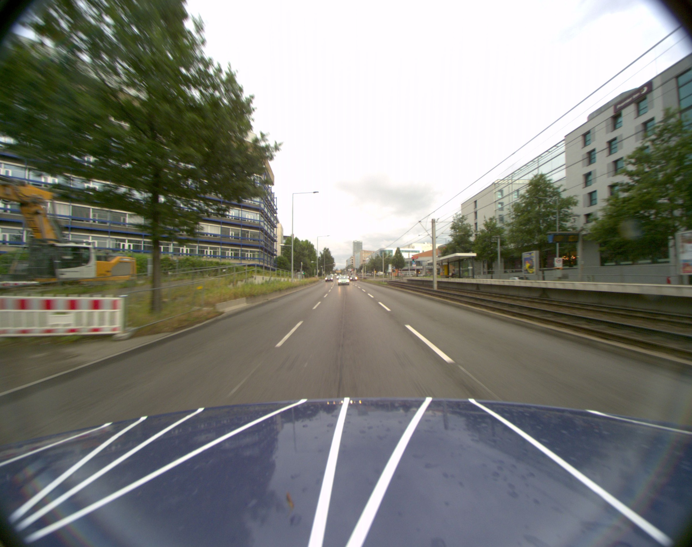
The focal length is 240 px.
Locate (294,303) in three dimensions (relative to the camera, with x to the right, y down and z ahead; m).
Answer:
(-3.25, 1.65, 14.99)

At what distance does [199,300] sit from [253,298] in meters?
3.62

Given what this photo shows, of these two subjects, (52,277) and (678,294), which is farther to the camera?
(52,277)

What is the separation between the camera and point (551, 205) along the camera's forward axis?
1275 inches

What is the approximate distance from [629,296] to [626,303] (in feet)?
1.17

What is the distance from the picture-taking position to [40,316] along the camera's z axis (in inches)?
215

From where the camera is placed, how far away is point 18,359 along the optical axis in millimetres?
4970

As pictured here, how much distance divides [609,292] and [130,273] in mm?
26154

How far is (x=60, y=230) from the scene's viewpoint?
12735 mm

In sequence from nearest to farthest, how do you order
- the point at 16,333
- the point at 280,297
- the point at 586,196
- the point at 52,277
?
the point at 16,333 → the point at 52,277 → the point at 280,297 → the point at 586,196

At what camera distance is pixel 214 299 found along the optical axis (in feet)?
33.3

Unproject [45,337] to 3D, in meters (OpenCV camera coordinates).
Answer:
(-6.88, 1.40, 5.54)

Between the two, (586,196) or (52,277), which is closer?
(52,277)

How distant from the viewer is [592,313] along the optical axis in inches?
387

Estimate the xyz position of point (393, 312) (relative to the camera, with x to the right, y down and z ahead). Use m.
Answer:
(1.92, 1.54, 10.22)

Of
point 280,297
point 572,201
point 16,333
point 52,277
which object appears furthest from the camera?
point 572,201

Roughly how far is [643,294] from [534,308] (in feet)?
12.0

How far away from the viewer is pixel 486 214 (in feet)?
188

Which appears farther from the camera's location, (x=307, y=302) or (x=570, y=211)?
(x=570, y=211)

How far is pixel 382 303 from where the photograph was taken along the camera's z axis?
13363 mm

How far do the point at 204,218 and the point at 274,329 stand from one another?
6.94 meters

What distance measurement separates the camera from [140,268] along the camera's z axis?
2134 centimetres

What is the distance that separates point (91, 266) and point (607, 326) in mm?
22441
